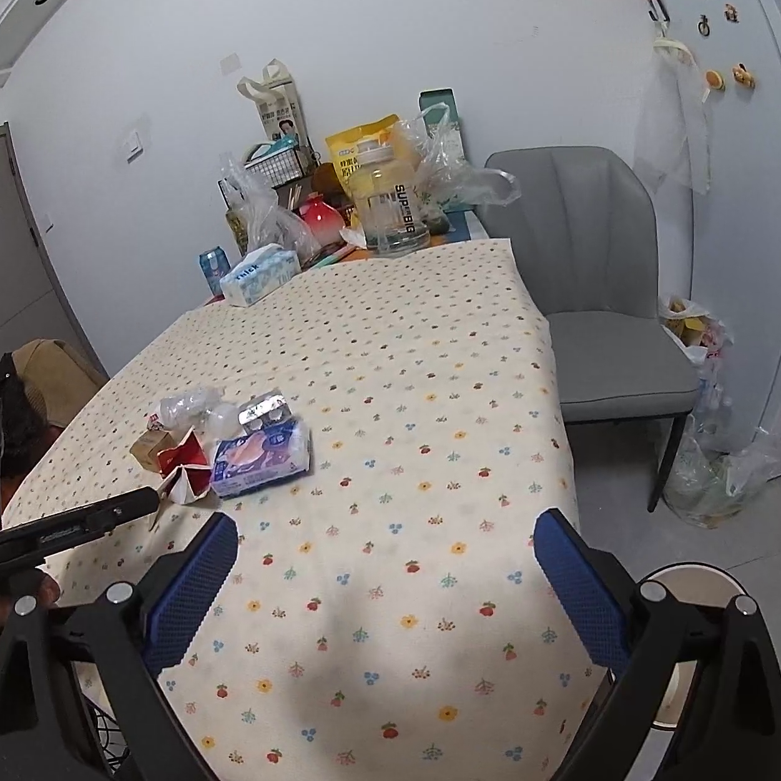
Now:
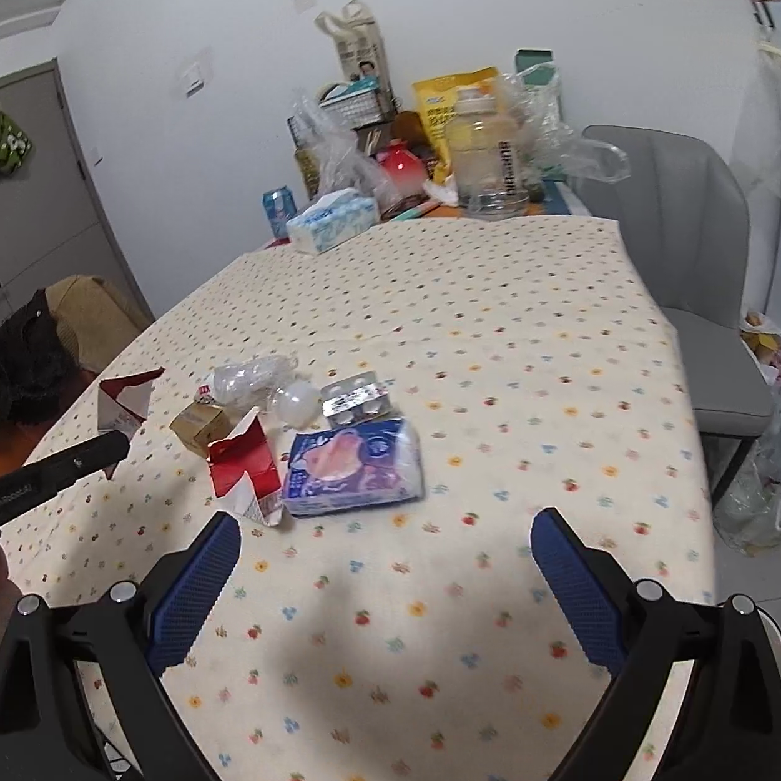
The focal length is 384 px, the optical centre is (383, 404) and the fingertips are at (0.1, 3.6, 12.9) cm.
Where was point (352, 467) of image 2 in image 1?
[257, 454]
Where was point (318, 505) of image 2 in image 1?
[235, 485]
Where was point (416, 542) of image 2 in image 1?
[307, 505]
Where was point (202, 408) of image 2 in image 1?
[153, 433]
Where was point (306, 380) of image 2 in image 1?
[232, 404]
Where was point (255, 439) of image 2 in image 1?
[192, 450]
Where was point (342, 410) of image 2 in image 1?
[253, 418]
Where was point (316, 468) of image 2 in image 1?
[233, 459]
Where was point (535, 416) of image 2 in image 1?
[403, 406]
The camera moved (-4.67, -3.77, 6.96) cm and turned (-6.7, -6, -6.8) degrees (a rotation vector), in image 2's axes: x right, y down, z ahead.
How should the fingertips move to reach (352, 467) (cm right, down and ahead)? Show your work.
Same point in image 1: (257, 454)
Lens distortion: small
With the camera's turn undone = (257, 454) rotated by (6.7, 6, 6.8) degrees = (299, 396)
Shift in y = 396 − 467 = -71 px
Pixels from centre = 396 − 404 = -8 px
Depth = (focal length × move down − pixels from centre × move ahead) / shift = (384 × (-3.77) − (-8) × 6.96) / (-71) = (-1447.68 − (-55.68)) / (-71) = -1392 / (-71) = 19.6 cm
Right of the camera = (x − centre x) × depth / focal length = (352 − 383) × 19.6 / 384 = -1.6 cm
Down from the camera = (y − centre y) × depth / focal length = (467 − 404) × 19.6 / 384 = 3.2 cm
Offset = (right, down, depth) − fingertips = (-1.6, 3.2, 19.6) − (0.1, 3.6, 12.9) = (-1.7, -0.4, 6.7) cm
If I closed now, would that point be between the fingertips? no
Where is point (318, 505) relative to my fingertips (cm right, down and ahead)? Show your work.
Same point in image 1: (235, 485)
Lens distortion: small
With the camera's turn undone = (235, 485) rotated by (6.7, 6, 6.8) degrees = (276, 422)
Shift in y = 422 − 505 = -83 px
Pixels from centre = 422 − 404 = 18 px
Depth = (focal length × move down − pixels from centre × move ahead) / shift = (384 × (-3.77) − 18 × 6.96) / (-83) = (-1447.68 − 125.28) / (-83) = -1572.96 / (-83) = 19.0 cm
Right of the camera ≈ -3.4 cm
Down from the camera ≈ 5.2 cm
Offset = (right, down, depth) − fingertips = (-3.4, 5.2, 19.0) − (0.1, 3.6, 12.9) = (-3.5, 1.6, 6.1) cm
If I closed now, would that point be between the fingertips? no
